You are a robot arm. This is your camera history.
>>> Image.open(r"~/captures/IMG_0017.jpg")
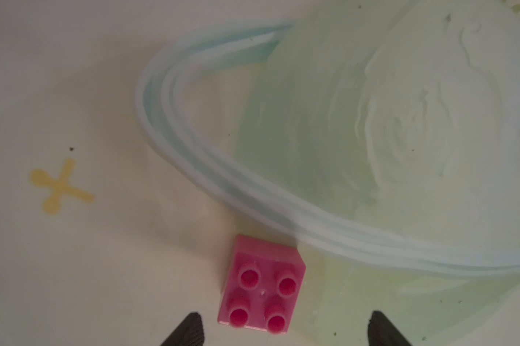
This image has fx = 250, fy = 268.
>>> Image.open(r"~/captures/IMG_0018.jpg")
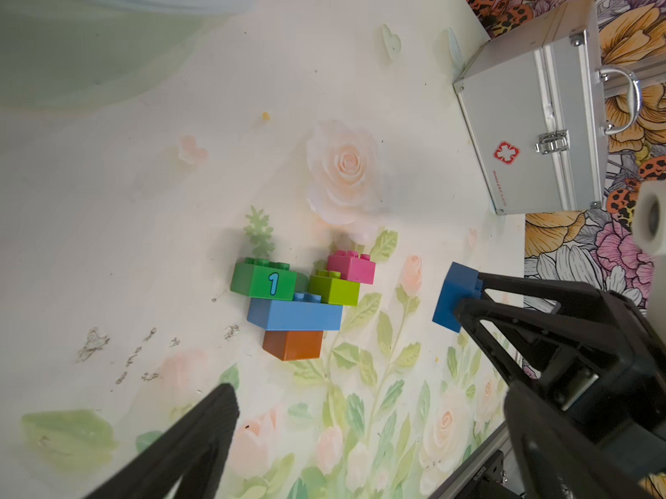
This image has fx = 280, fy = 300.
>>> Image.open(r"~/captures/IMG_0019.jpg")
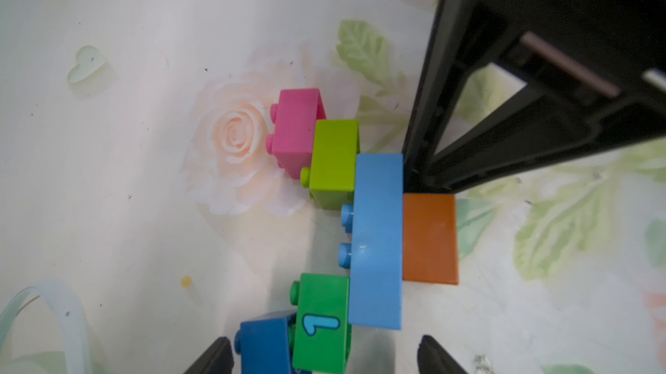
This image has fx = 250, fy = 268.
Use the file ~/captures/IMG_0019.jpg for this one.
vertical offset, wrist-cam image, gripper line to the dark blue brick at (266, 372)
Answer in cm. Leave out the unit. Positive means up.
-0.6
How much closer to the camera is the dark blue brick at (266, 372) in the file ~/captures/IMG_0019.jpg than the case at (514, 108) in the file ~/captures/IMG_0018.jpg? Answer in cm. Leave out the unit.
31.5
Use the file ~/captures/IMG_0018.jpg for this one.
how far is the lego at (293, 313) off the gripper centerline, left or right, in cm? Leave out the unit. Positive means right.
-5.7
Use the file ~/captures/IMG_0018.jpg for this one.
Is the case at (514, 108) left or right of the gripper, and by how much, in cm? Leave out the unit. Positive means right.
20.6
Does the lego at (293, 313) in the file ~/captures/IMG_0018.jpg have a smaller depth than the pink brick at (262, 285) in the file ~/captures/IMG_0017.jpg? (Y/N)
N
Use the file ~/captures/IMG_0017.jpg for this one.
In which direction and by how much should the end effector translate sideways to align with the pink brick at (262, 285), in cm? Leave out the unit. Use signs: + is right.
-1.1
